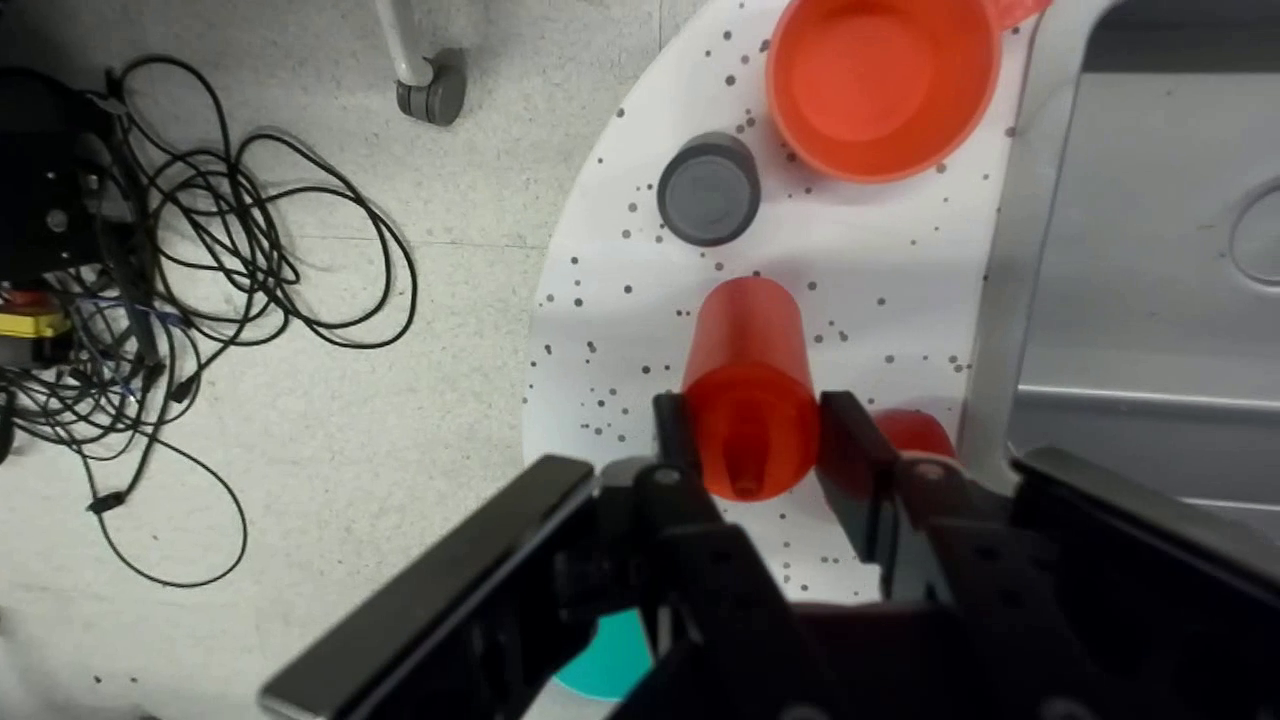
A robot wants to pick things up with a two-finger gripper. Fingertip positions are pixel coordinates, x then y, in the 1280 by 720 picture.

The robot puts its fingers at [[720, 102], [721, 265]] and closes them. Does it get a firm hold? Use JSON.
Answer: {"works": true}

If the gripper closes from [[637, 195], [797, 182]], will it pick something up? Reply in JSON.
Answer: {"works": true}

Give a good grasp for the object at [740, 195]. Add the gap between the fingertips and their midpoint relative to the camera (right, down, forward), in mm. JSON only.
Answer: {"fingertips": [[642, 144], [785, 226]], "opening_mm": 50, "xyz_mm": [23, -53, 223]}

